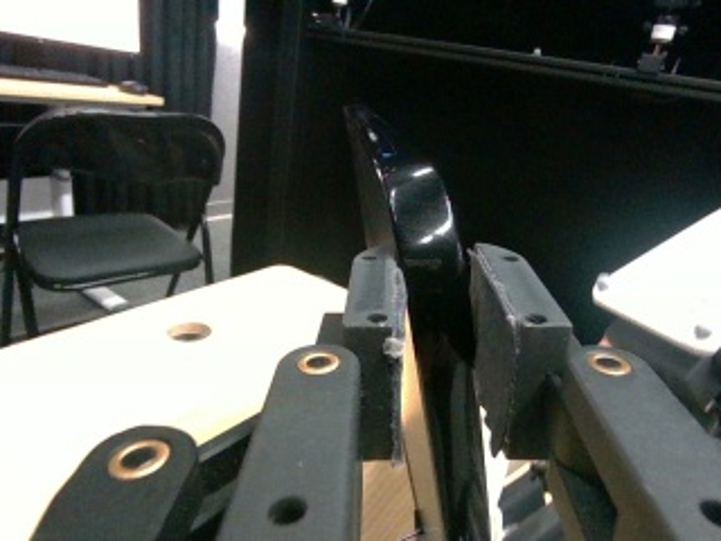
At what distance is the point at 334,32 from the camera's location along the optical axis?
137.5 centimetres

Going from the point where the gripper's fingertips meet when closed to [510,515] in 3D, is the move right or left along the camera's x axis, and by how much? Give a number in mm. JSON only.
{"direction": "right", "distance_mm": 45}

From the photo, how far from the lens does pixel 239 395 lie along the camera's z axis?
48.4 cm

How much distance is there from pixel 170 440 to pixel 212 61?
2553 millimetres

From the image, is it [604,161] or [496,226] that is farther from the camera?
[496,226]

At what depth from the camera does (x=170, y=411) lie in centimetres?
44.9

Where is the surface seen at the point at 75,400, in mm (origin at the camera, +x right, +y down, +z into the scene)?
(-252, 115, 448)

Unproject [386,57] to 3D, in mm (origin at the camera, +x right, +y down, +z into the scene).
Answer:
(73, -583, 1336)

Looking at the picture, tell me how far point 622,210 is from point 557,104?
0.291 meters

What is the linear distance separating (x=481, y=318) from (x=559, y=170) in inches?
46.42

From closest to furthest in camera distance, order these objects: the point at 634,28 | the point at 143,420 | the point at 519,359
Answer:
the point at 519,359, the point at 143,420, the point at 634,28

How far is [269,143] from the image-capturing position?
1534 millimetres

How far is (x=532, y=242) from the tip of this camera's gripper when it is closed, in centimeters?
118.4

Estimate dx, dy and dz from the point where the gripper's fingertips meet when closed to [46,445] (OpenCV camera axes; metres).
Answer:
(-0.261, 0.129, 0.282)

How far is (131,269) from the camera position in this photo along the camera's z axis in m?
1.112

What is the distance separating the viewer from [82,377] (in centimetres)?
47.7

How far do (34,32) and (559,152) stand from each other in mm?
1665

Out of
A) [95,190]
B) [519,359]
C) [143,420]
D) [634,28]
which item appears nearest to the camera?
[519,359]

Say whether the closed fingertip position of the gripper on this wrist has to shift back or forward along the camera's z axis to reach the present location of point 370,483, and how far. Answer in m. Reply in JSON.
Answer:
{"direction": "forward", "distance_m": 0.287}

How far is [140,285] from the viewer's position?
190.3 cm

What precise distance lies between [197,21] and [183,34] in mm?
96

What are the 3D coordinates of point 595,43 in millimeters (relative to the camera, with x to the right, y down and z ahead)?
(547, -525, 1097)

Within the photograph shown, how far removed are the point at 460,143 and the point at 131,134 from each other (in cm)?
77.0

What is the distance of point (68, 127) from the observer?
3.096ft

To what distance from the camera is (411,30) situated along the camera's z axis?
1343 millimetres

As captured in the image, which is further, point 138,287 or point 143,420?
point 138,287
